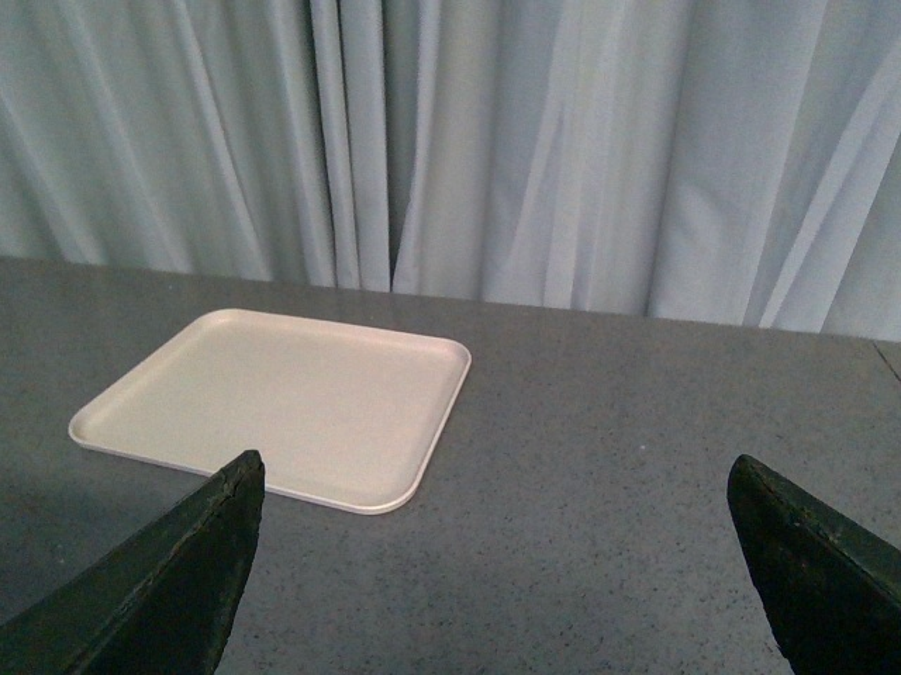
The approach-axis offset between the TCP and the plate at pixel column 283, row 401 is 335mm.
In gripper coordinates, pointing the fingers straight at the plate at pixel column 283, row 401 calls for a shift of 160mm to the left and 228mm down.
